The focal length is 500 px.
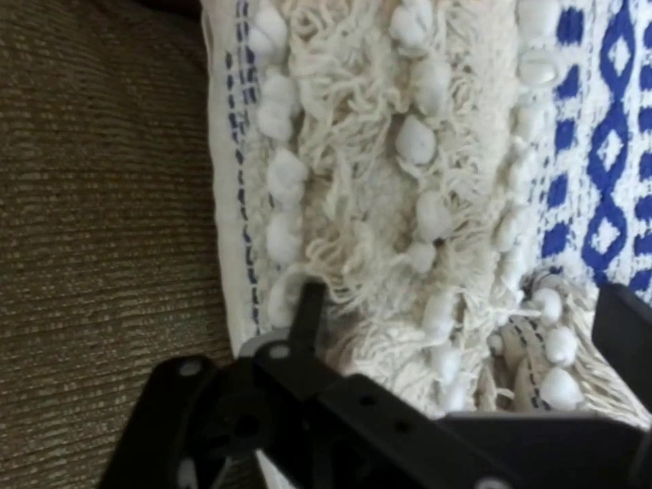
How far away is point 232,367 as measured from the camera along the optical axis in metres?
0.12

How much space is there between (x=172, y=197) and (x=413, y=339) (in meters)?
0.11

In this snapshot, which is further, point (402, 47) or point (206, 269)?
point (206, 269)

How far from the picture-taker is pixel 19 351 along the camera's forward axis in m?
0.17

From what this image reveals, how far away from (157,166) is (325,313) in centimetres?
9.4

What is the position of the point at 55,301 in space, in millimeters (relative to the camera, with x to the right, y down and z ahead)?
(-89, 19, 171)

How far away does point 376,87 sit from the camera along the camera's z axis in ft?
0.48

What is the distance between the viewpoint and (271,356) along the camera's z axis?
0.373 ft

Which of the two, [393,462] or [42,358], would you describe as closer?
[393,462]

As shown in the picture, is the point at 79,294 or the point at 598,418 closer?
the point at 598,418

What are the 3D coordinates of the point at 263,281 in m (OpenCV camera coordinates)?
(-0.020, 0.012, 0.162)

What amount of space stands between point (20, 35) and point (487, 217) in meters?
0.17

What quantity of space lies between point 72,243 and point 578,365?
19.1 cm

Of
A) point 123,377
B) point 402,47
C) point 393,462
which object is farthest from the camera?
point 123,377

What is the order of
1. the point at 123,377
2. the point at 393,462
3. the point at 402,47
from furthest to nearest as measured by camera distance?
the point at 123,377 > the point at 402,47 > the point at 393,462

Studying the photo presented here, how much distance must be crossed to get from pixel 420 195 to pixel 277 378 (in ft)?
0.26

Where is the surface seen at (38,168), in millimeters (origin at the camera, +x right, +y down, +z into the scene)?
(-96, -26, 174)

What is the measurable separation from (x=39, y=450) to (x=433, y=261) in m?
0.14

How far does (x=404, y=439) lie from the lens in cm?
8.0

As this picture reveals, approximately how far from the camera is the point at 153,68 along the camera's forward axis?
0.22 meters

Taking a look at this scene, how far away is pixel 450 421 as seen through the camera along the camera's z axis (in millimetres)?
95

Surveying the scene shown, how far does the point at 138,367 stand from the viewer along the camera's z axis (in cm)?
18.5

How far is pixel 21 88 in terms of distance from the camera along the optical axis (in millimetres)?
177
